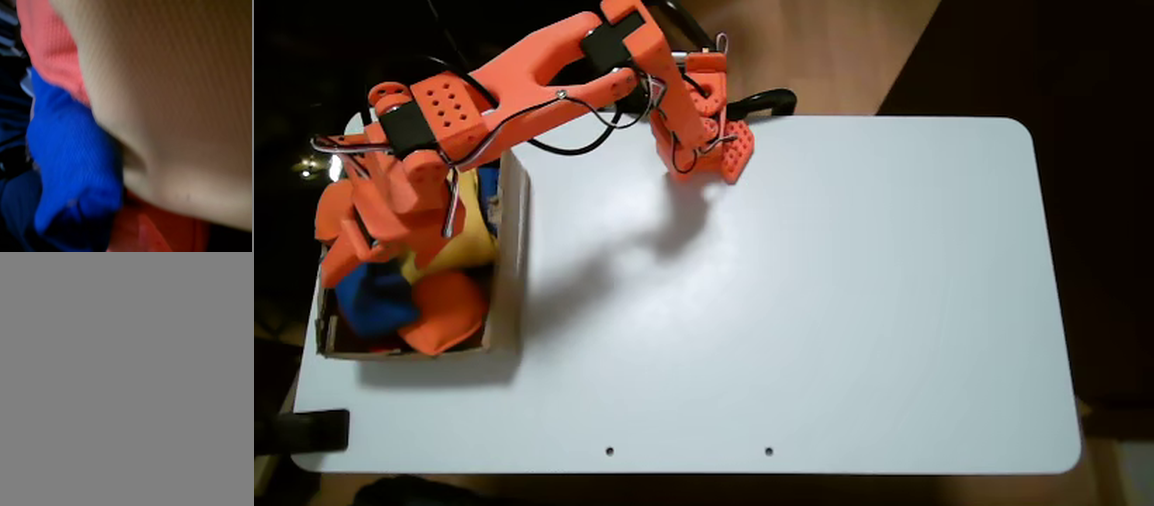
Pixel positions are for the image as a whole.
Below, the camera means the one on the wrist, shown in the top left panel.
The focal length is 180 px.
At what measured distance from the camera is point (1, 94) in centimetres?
57.8

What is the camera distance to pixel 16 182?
345 mm

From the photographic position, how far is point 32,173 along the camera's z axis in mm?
333

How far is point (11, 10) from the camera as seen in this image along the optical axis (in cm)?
56.3

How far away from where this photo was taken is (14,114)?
54.7 cm

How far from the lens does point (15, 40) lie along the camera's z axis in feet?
1.894

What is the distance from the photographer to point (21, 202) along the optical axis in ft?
1.126
